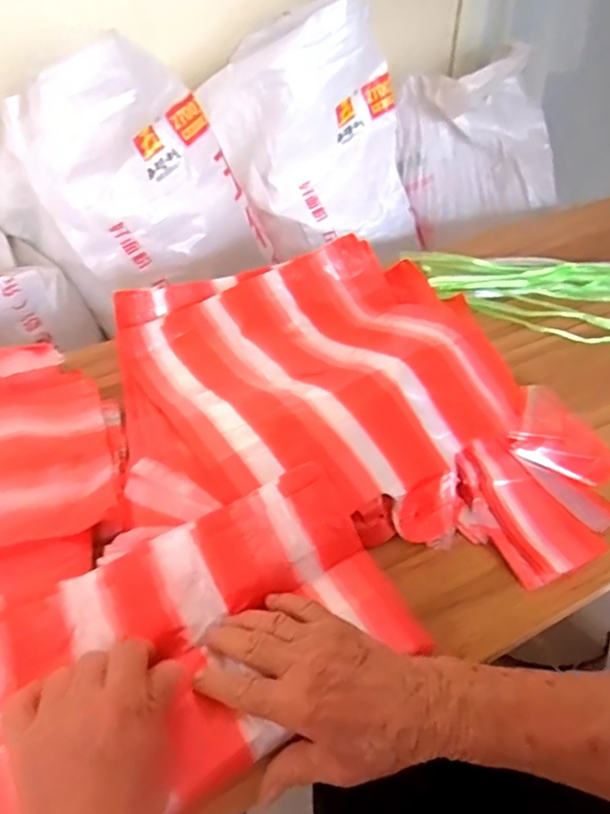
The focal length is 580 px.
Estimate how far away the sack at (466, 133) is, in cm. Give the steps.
Opposite edges: (429, 75), (478, 231)
True size ≈ 28.0 cm
Apparent size = √((478 - 429)² + (231 - 75)²) = 164 px
Distance from the camera = focal length × true size / apparent size = 580 × 28.0 / 164 = 99.0 cm
